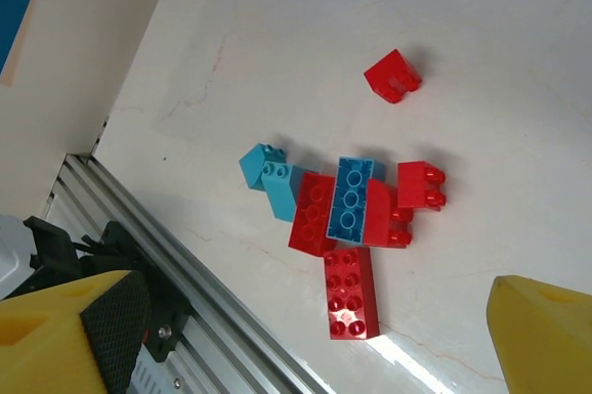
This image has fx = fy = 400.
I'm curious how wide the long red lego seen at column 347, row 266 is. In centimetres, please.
About 3.5 cm
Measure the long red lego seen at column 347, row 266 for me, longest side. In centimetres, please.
About 6.2 cm
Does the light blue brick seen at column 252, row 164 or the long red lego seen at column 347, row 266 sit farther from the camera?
The light blue brick
